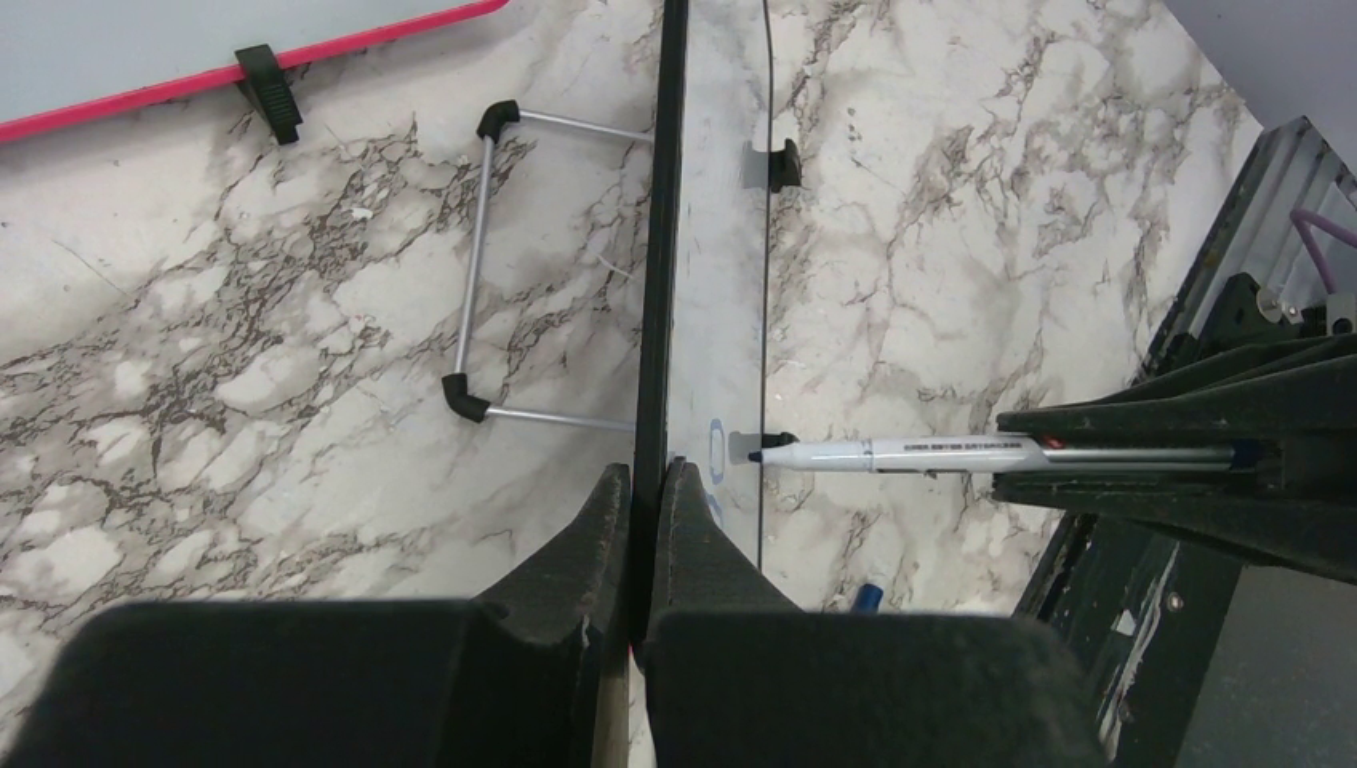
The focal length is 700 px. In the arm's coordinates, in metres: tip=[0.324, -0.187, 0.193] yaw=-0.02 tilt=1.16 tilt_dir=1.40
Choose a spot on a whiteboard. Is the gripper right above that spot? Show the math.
Whiteboard: pixel (101, 56)
Where the gripper would land: (530, 532)
Error right in the image ≈ -0.171 m
Error up in the image ≈ 0.164 m
Image right, in the arm's axes = (cos(yaw), sin(yaw)) = (cos(-0.02), sin(-0.02)) = (1.000, -0.020)
Image up, in the arm's axes = (-sin(yaw), cos(yaw)) = (0.020, 1.000)
Move = error right * image right + error up * image up = -0.171 * (1.000, -0.020) + 0.164 * (0.020, 1.000) = (-0.168, 0.167) m
New position = tip + move = (0.324, -0.187) + (-0.168, 0.167) = (0.156, -0.020) m
Length of the move = sqrt((-0.168)^2 + 0.167^2) = 0.237 m
Lined up (within 0.02 m)? 0.237 >= 0.02, so no
